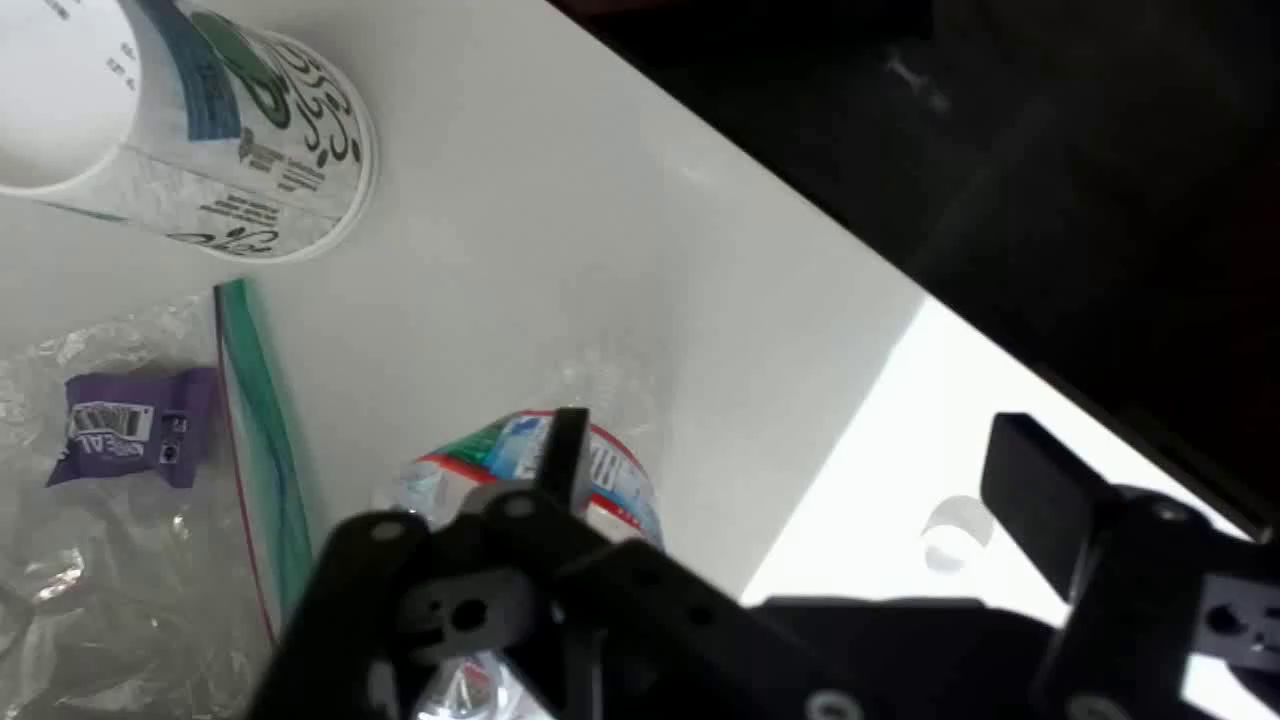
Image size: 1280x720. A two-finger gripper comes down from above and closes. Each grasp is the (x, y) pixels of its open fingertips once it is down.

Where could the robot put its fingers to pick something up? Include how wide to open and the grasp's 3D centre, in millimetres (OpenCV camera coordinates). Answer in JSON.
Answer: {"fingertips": [[127, 493], [136, 354]], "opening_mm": 57, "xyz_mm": [-207, 25, 296]}

